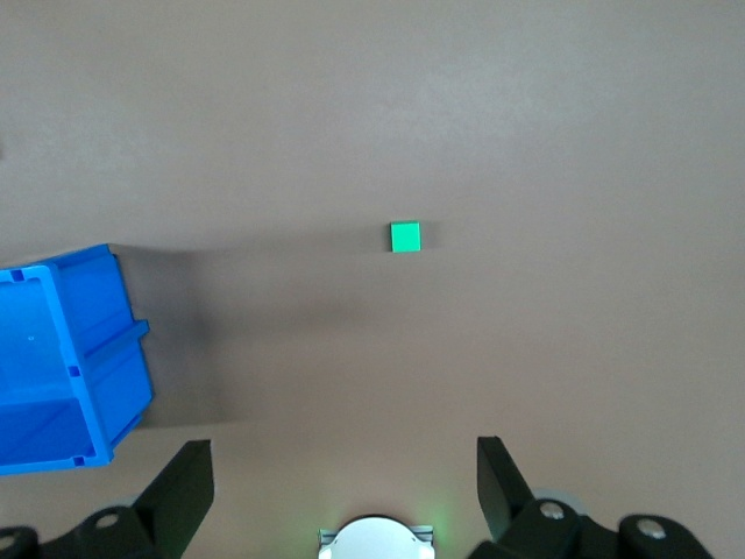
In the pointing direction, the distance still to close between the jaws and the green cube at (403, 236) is 42 cm.
